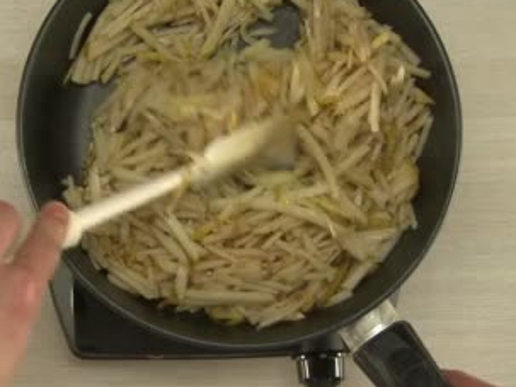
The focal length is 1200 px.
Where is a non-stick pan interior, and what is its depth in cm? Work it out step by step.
Location: (75, 108)
Edges: (31, 57), (457, 162)
Apparent size = sqrt((457 - 31)**2 + (162 - 57)**2) = 439 px
Real size ~ 29.6 cm
Distance = focal length * real size / apparent size = 1200 * 29.6 / 439 = 80.9 cm
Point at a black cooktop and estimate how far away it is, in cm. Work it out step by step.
Location: (142, 343)
Edges: (57, 312), (343, 370)
Apparent size = sqrt((343 - 57)**2 + (370 - 312)**2) = 292 px
Real size ~ 19.2 cm
Distance = focal length * real size / apparent size = 1200 * 19.2 / 292 = 78.9 cm
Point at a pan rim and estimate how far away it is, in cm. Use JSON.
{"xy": [336, 321], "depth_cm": 73.8}
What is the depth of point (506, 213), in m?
0.844
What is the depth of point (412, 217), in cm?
80.6
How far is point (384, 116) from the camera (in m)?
0.823
